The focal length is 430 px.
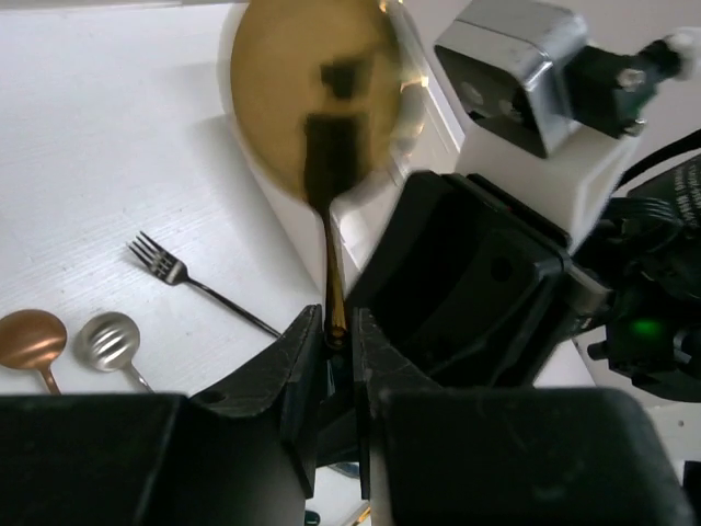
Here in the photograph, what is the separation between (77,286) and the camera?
36.6 centimetres

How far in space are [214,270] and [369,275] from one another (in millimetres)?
315

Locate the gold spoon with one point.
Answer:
(311, 100)

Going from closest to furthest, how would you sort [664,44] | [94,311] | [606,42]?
[664,44], [94,311], [606,42]

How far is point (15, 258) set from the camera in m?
0.344

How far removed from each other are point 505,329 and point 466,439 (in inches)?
4.43

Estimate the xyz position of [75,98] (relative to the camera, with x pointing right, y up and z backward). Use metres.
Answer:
(-0.263, 0.162, -0.400)

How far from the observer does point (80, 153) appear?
0.392 m

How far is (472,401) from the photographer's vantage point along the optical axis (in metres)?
0.033

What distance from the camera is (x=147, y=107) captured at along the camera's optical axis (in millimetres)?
442

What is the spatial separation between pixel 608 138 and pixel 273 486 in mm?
136

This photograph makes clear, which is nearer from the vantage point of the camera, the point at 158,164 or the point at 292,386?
the point at 292,386

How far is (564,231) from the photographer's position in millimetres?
145

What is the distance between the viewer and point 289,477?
7.5 cm

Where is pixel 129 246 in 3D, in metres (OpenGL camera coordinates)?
(-0.210, 0.022, -0.400)

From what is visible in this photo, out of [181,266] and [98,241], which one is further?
[181,266]

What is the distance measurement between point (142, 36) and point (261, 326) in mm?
337

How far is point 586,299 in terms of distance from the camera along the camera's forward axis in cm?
13.3
